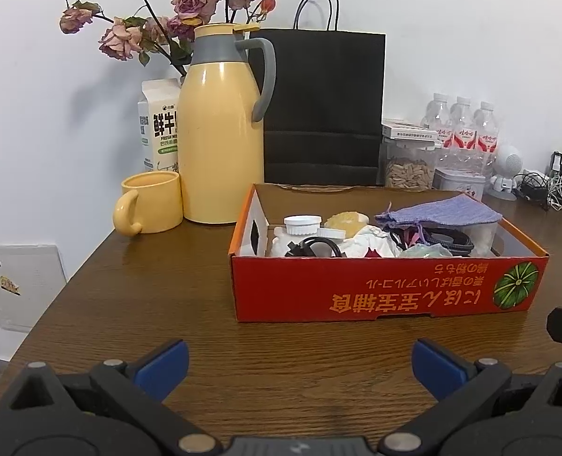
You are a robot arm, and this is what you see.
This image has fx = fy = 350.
Camera-to-point column 34, row 125 range?
=> 71.5 cm
If I'm looking through this camera, how far away is point column 212, row 377?
=> 25.6 cm
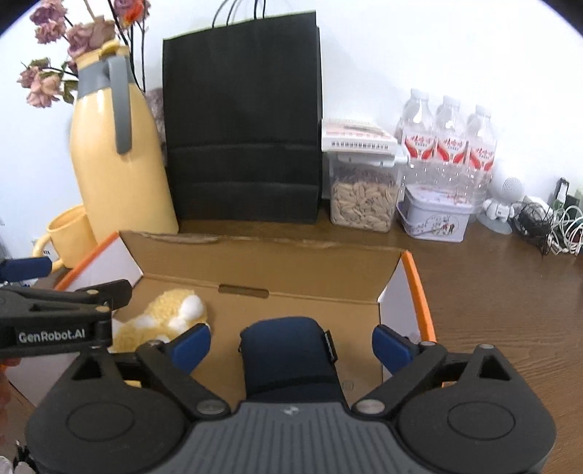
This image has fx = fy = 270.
Camera-to-point column 130, row 157 range?
=> 27.8 cm
If I'm looking through this camera, how far away is point column 309, row 183?
=> 39.0 cm
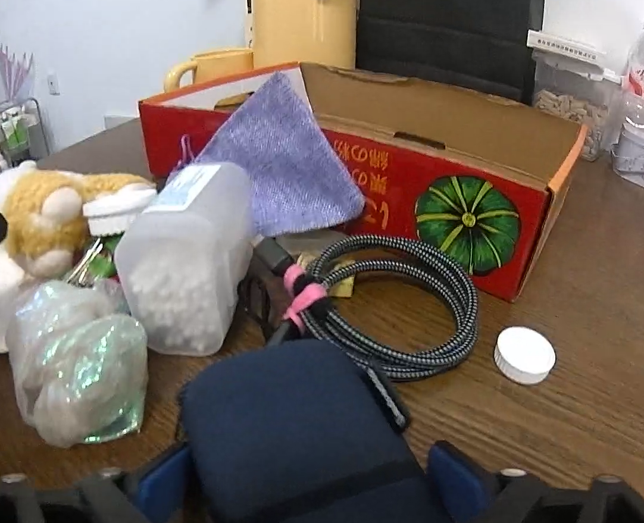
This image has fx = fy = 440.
Camera-to-point column 18, row 272 range?
=> 22.4 cm
If I'm looking through this camera, how far away is point column 290, row 72?
=> 48.7 cm
